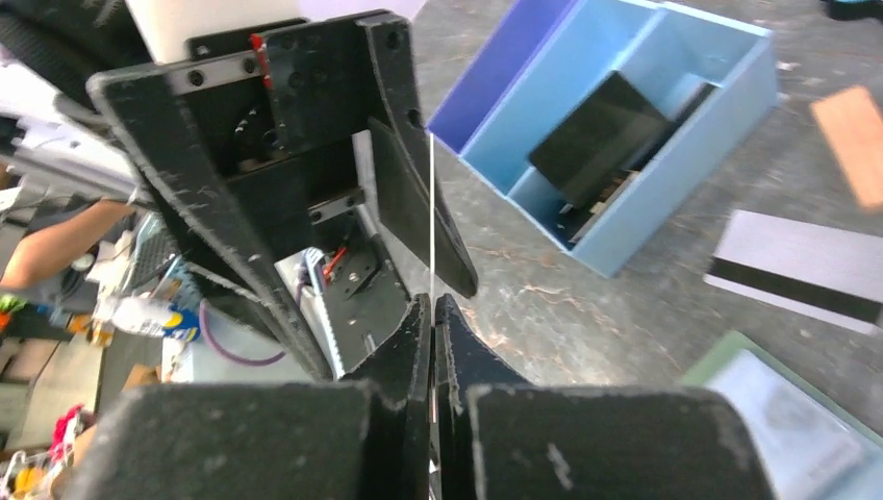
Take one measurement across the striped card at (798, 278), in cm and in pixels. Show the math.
True span: about 5.4 cm
Edges: (789, 310), (815, 224)
Span in pixels = sqrt((815 - 789)^2 + (310 - 224)^2) = 90 px
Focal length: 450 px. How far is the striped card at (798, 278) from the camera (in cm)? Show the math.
Depth = focal length * true span / span in pixels = 450 * 5.4 / 90 = 27.0 cm
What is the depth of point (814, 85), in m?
0.291
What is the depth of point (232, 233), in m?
0.158
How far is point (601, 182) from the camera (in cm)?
31.7
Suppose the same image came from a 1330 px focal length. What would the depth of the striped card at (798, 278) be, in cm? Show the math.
Depth = focal length * true span / span in pixels = 1330 * 5.4 / 90 = 79.8 cm
